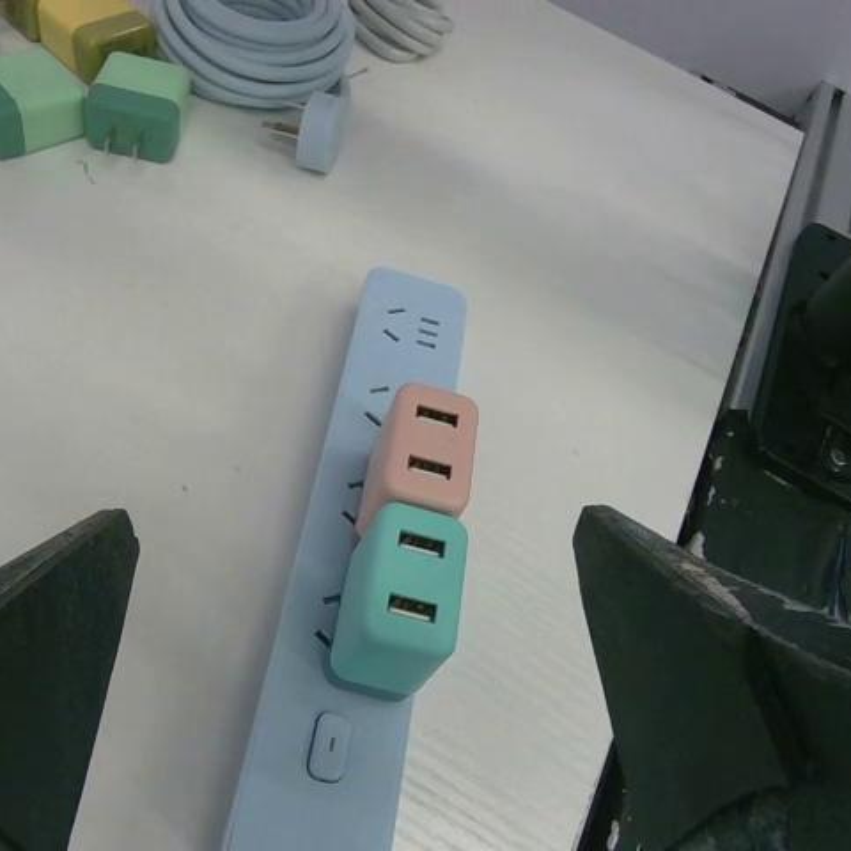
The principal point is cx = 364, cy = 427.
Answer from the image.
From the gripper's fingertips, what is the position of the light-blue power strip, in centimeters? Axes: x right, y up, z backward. (-1.5, -8.3, -5.1)
